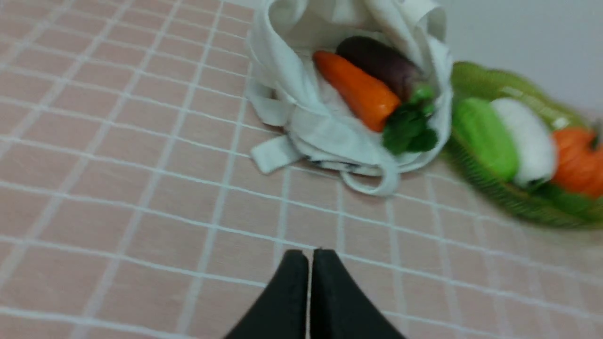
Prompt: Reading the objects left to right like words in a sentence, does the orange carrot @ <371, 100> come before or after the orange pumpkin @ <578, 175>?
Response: Before.

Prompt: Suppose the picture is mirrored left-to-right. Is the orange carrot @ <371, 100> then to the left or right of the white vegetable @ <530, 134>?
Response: Right.

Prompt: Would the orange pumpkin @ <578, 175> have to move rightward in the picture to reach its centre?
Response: No.

